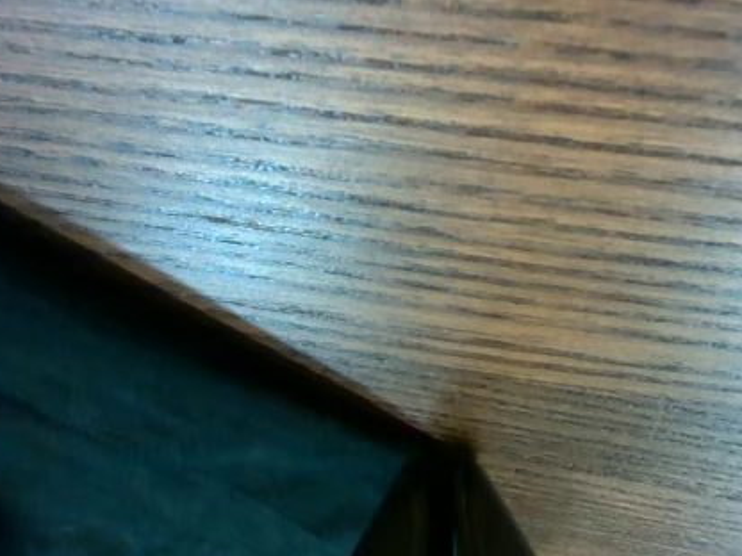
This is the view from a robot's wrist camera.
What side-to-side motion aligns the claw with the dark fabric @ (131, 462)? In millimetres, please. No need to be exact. left by 55 mm
